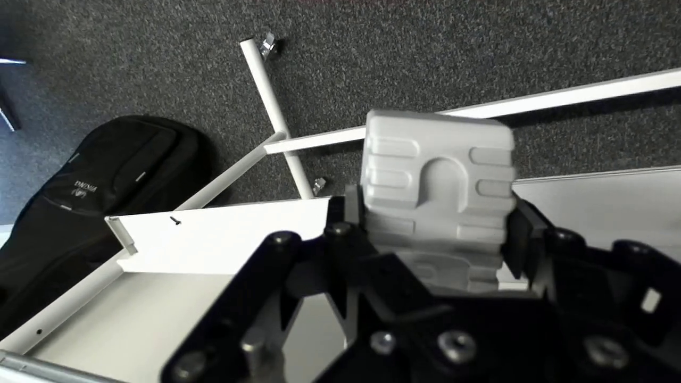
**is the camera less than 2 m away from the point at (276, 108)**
Yes

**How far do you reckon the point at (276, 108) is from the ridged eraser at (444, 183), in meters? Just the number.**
0.937

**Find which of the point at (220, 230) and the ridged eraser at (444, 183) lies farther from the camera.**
point at (220, 230)

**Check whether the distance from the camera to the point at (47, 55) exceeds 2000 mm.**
No

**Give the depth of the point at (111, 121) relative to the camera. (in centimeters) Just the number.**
132.7

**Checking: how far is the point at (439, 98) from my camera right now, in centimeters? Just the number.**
96.5

